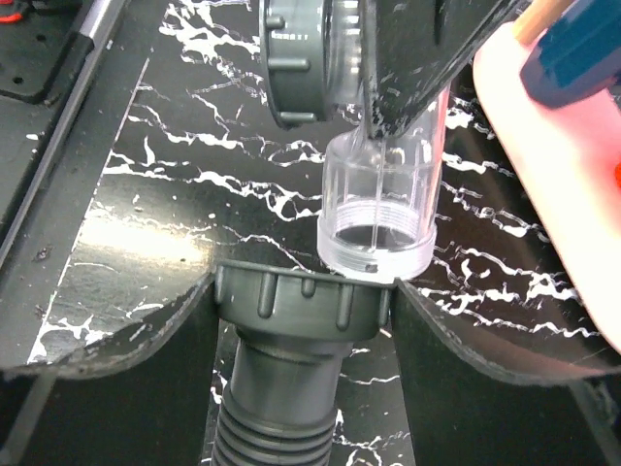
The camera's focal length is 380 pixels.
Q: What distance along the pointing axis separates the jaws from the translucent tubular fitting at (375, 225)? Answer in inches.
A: Approx. 1.0 inches
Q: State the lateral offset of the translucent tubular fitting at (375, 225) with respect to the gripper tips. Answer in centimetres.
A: Right 2.8 centimetres
